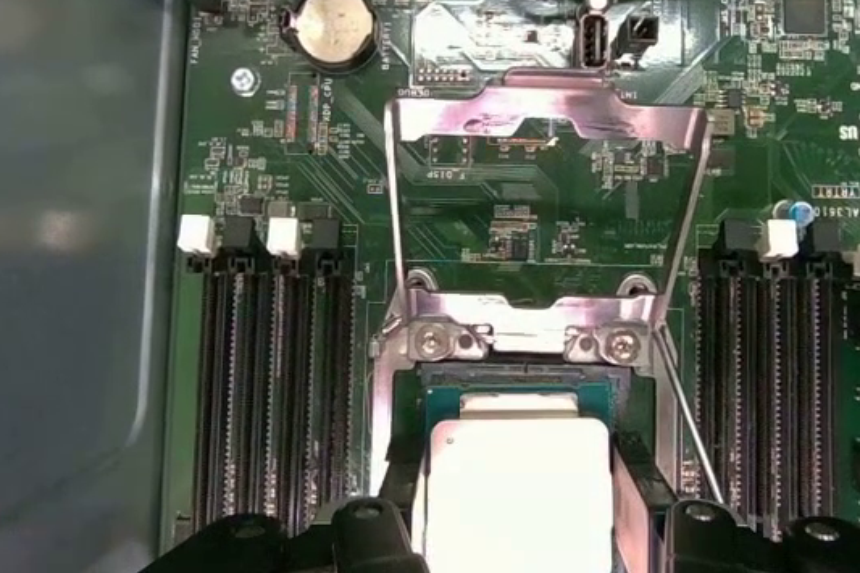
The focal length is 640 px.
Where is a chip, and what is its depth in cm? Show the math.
Location: (802, 7)
Endpoints: (783, 13), (825, 13)
Apparent span = 825 - 783 = 42 px
Real span ≈ 1.1 cm
Distance = focal length * real span / apparent span = 640 * 1.1 / 42 = 16.8 cm
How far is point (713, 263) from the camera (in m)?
0.16
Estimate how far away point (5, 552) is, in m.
0.11
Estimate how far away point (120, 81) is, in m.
0.14
